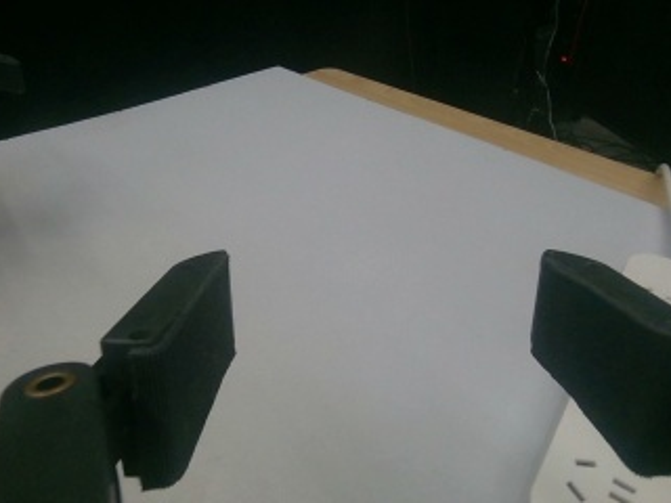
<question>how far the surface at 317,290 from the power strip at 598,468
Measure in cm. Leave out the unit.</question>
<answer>18.4</answer>
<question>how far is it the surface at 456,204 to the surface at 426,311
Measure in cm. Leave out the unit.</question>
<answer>13.2</answer>
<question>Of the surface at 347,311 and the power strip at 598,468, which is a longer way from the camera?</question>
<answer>surface at 347,311</answer>
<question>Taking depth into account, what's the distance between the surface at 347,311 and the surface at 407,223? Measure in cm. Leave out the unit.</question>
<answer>11.0</answer>
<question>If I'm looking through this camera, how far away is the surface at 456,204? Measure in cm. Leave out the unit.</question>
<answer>38.8</answer>
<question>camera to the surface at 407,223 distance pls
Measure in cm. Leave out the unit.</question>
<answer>36.8</answer>
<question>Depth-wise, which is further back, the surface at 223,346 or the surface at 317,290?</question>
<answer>surface at 317,290</answer>
